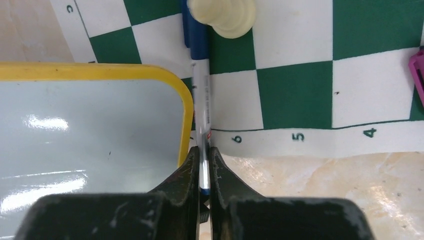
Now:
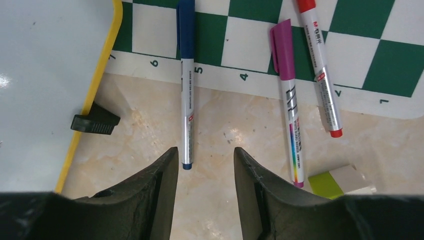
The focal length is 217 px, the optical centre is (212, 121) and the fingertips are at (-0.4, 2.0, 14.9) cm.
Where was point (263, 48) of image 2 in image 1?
[398, 87]
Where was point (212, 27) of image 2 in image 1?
[310, 81]
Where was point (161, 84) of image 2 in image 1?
[250, 159]
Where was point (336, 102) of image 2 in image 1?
out of view
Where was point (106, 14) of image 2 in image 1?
[175, 110]
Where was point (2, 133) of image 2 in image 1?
out of view
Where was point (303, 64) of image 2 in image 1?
out of view
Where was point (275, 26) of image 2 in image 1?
[417, 54]
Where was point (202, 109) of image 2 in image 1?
[313, 177]
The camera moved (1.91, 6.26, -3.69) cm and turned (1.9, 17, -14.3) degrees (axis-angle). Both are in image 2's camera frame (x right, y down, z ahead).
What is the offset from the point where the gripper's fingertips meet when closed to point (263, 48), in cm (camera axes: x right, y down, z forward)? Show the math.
Same point in image 1: (398, 87)
Lens distortion: small
Corrected for the turn = (398, 87) rotated by (-1.9, -17, 14.3) degrees = (308, 131)
Parallax in y = 131 − 48 = 83 px
Pixels from centre = 131 − 121 = 10 px
Depth = (focal length × move down − pixels from centre × move ahead) ÷ parallax = (217 × 6.26 − 10 × (-3.69)) ÷ 83 = (1358.42 − (-36.9)) ÷ 83 = 1395.32 ÷ 83 = 16.8 cm
Right of the camera = (x − centre x) × depth ÷ focal length = (263 − 212) × 16.8 ÷ 217 = 3.9 cm
Down from the camera = (y − centre y) × depth ÷ focal length = (48 − 121) × 16.8 ÷ 217 = -5.7 cm
Offset = (right, down, depth) − fingertips = (3.9, -5.7, 16.8) − (-0.4, 2.0, 14.9) = (4.3, -7.7, 1.9) cm
Would closing now pinch that exact spot? no
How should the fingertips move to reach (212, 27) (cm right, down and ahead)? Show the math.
Same point in image 1: (310, 81)
Lens distortion: small
Corrected for the turn = (310, 81) rotated by (-1.9, -17, 14.3) degrees = (245, 107)
Parallax in y = 107 − 27 = 80 px
Pixels from centre = 107 − 121 = -14 px
Depth = (focal length × move down − pixels from centre × move ahead) ÷ parallax = (217 × 6.26 − (-14) × (-3.69)) ÷ 80 = (1358.42 − 51.66) ÷ 80 = 1306.76 ÷ 80 = 16.3 cm
Right of the camera = (x − centre x) × depth ÷ focal length = (212 − 212) × 16.3 ÷ 217 = 0.0 cm
Down from the camera = (y − centre y) × depth ÷ focal length = (27 − 121) × 16.3 ÷ 217 = -7.1 cm
Offset = (right, down, depth) − fingertips = (0.0, -7.1, 16.3) − (-0.4, 2.0, 14.9) = (0.4, -9.1, 1.4) cm
Would closing now pinch that exact spot? no
